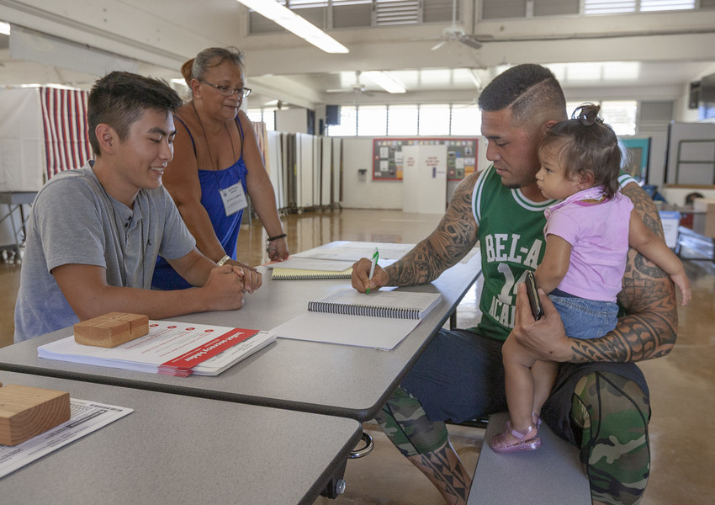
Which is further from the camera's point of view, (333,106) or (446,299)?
(333,106)

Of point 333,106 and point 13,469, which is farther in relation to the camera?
point 333,106

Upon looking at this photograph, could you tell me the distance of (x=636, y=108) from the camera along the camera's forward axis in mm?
14227

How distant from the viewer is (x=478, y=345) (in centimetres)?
164

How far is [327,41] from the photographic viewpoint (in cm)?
838

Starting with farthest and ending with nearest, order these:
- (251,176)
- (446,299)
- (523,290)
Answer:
(251,176)
(446,299)
(523,290)

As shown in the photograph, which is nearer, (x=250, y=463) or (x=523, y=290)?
(x=250, y=463)

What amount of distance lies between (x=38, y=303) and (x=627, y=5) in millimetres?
9553

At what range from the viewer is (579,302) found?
4.30 ft

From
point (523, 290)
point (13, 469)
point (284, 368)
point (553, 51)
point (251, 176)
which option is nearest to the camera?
point (13, 469)

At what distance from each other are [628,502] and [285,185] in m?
12.5

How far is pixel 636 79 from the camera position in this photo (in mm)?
13094

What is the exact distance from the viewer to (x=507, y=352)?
135cm

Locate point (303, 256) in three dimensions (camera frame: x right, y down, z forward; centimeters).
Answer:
(-24, 2, 244)

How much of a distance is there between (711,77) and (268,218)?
11394mm

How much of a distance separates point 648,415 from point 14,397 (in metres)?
1.18

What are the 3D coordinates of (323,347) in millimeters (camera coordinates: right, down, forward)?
(-71, 196, 1161)

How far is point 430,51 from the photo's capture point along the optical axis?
9562mm

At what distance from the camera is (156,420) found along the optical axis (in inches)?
31.8

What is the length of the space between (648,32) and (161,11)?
7.37 m

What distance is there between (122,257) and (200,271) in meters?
0.33

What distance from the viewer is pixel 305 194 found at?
14.0m

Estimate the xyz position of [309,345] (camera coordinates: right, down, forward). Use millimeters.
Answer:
(-101, 195, 1173)
